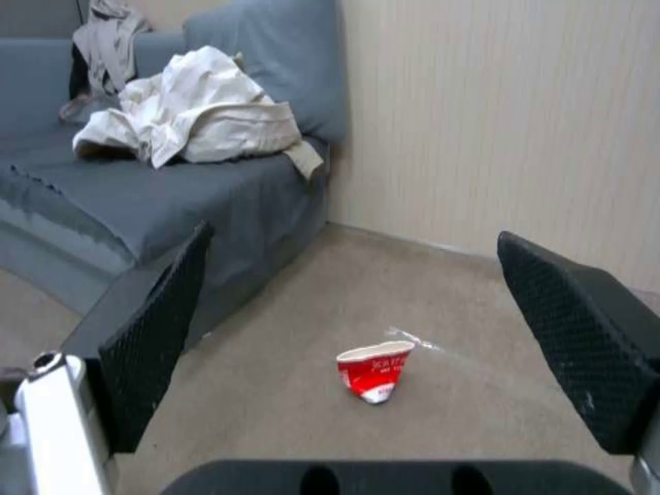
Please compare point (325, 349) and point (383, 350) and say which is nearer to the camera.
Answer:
point (383, 350)
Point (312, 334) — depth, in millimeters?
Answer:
836
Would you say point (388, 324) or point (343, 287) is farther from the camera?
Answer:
point (343, 287)
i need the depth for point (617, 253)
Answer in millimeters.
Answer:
917
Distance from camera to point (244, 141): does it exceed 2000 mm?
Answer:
No.
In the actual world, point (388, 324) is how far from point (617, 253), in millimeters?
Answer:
661
